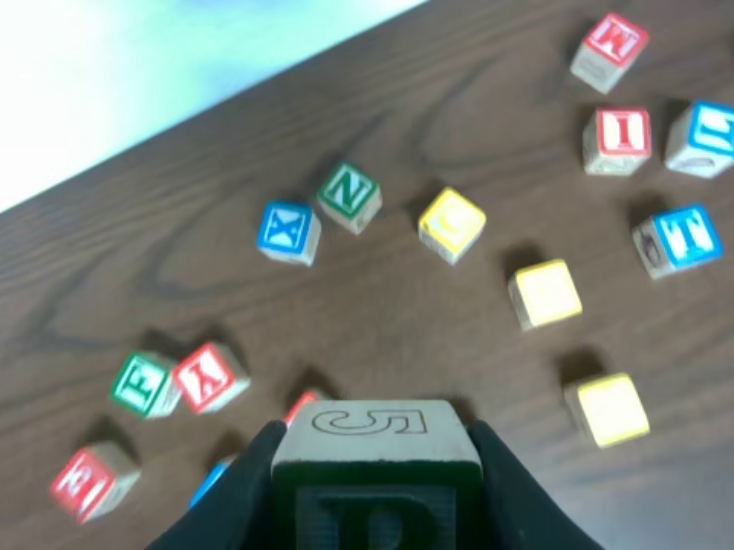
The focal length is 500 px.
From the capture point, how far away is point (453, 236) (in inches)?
11.61

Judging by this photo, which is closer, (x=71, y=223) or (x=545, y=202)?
(x=545, y=202)

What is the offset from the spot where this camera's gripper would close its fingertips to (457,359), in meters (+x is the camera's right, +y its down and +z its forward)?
(0.058, 0.019, 0.215)

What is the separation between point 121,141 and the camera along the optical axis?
35.8cm

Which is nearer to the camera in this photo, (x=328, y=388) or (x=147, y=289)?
(x=328, y=388)

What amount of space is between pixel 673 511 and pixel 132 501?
326mm

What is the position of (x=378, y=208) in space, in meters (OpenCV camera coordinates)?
(0.008, -0.045, 0.334)

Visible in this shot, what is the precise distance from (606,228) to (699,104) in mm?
89

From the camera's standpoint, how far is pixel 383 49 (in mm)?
359

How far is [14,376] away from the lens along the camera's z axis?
33.8 centimetres

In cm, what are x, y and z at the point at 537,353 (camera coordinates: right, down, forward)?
(10.5, 4.8, 30.6)

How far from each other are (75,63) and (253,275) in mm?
162

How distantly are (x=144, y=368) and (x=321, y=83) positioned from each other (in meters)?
0.23

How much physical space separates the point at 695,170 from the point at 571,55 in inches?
4.44

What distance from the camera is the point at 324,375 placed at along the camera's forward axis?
0.32m

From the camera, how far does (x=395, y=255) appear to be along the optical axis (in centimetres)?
32.7

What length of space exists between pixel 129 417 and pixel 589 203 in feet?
1.09

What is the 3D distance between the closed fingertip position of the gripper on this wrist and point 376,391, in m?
0.22

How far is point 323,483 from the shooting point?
0.228ft

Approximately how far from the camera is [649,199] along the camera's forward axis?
0.32m

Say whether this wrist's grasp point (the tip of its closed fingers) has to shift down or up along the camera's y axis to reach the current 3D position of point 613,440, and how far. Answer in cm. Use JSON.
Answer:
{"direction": "down", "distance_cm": 5.5}

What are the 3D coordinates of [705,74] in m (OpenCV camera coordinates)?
(0.228, -0.135, 0.331)

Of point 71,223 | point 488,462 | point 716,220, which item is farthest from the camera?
point 71,223

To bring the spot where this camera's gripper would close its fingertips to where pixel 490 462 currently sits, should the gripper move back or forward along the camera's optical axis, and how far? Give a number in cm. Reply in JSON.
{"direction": "back", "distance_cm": 2.2}

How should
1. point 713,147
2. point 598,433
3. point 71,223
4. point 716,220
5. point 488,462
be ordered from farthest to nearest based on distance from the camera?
point 71,223
point 716,220
point 713,147
point 598,433
point 488,462

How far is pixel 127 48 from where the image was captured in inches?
11.44

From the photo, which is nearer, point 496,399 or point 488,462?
point 488,462
